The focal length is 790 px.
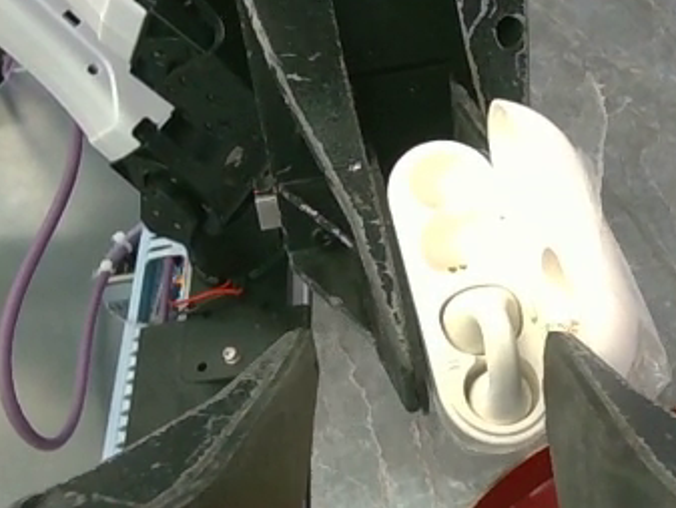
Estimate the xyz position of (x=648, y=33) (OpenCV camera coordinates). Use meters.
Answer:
(0.251, -0.179, 0.605)

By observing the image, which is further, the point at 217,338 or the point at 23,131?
the point at 23,131

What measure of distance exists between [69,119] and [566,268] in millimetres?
636

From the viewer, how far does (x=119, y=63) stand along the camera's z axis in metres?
0.41

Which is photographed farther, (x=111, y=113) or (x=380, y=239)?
(x=111, y=113)

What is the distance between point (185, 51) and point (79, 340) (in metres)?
0.30

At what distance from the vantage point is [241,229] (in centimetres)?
50.8

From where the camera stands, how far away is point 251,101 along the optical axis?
0.33 meters

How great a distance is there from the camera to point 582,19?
63.3 centimetres

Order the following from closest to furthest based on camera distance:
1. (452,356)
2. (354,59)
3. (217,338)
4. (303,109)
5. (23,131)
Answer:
(452,356) < (303,109) < (354,59) < (217,338) < (23,131)

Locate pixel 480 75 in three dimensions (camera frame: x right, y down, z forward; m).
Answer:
(0.034, -0.042, 0.183)

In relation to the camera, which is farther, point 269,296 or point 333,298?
point 269,296

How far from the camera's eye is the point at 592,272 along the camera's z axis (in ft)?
0.45

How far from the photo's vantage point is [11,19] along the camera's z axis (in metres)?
0.41

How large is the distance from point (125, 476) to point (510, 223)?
0.317 feet

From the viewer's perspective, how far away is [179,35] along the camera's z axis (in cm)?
32.1

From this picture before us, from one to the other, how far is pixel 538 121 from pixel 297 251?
0.09 m

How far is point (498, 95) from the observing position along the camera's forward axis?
0.18m

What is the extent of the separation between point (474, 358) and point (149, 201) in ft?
1.13

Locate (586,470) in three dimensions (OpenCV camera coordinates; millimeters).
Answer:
(33, 29, 101)

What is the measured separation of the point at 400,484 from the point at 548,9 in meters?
0.42

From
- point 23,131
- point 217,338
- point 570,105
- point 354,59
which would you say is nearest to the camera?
point 354,59

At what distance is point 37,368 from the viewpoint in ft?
1.83
